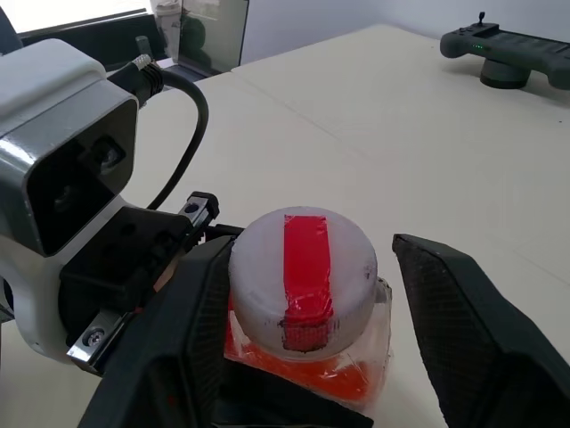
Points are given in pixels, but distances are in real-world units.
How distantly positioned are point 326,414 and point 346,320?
3.3 centimetres

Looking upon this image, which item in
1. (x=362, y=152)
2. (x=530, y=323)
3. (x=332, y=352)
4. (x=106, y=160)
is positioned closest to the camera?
(x=530, y=323)

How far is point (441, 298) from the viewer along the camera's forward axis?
0.249ft

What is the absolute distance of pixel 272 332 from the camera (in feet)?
0.265

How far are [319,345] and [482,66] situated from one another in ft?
2.101

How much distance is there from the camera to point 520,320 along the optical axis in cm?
6.2

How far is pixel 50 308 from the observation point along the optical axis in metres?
0.114

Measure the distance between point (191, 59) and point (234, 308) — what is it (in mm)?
1069

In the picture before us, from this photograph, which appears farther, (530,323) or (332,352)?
(332,352)

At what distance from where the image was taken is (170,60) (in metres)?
1.082

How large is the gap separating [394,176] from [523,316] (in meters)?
0.329

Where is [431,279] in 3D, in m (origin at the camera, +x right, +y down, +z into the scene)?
(0.036, 0.015, 0.082)

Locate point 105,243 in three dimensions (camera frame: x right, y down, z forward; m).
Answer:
(-0.060, 0.010, 0.120)

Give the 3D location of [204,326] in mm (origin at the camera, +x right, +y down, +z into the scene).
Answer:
(-15, 22, 69)

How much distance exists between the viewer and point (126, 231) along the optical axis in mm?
125

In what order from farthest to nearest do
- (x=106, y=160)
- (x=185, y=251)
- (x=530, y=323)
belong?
1. (x=185, y=251)
2. (x=106, y=160)
3. (x=530, y=323)

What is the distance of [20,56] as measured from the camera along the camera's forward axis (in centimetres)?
9.6

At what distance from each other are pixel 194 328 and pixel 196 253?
0.028 m

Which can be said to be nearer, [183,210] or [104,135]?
[104,135]

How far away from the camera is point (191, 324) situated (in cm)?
6.3

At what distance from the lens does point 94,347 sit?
10.9 cm

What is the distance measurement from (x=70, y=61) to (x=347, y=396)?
0.121 m

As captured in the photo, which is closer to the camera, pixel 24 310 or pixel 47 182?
pixel 47 182
